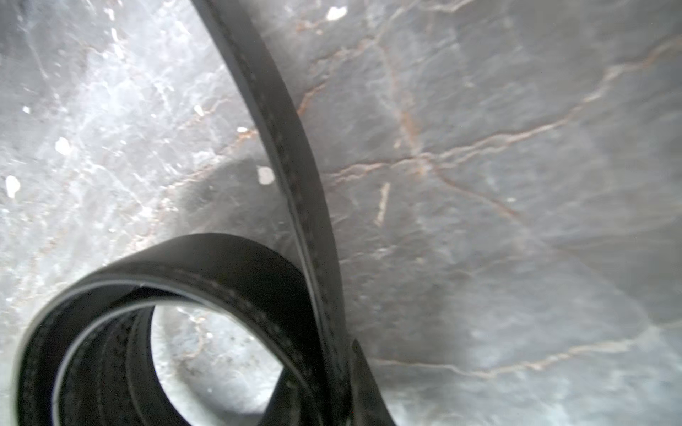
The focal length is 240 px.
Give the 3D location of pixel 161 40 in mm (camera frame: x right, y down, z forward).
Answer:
(-67, -64, 94)

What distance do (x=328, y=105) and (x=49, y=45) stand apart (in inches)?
5.31

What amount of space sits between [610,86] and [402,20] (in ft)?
0.191

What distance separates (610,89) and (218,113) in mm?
122

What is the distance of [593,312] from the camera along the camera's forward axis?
0.074m

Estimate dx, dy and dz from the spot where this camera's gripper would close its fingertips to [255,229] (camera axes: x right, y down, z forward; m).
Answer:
(-0.032, -0.044, 0.004)

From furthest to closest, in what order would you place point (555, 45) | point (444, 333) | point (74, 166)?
point (74, 166) → point (444, 333) → point (555, 45)

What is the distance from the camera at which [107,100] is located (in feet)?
0.348

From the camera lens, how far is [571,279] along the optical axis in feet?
0.242

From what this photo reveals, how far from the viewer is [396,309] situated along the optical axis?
0.090 meters

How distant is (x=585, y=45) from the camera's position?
0.207ft

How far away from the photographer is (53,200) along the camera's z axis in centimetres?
12.7

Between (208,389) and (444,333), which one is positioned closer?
(444,333)

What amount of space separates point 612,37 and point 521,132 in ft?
0.090

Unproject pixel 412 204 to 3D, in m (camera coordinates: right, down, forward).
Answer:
(0.028, -0.003, 0.082)

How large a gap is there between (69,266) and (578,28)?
0.771 ft

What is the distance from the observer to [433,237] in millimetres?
82

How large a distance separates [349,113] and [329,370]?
0.242 ft

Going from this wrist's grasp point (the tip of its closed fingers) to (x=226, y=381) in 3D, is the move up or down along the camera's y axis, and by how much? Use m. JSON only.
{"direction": "down", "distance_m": 0.027}

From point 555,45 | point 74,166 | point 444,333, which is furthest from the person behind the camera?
point 74,166

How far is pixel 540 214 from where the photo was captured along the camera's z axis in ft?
0.238

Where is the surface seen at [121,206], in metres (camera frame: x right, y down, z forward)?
(-0.101, -0.003, 0.116)

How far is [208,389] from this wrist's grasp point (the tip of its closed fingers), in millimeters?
77

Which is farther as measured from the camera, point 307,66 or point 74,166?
point 74,166

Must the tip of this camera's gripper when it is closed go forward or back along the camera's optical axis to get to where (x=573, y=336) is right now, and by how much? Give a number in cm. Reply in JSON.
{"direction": "back", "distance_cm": 1.9}

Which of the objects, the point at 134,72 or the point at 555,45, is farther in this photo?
the point at 134,72

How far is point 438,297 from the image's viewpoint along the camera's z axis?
8.5 centimetres
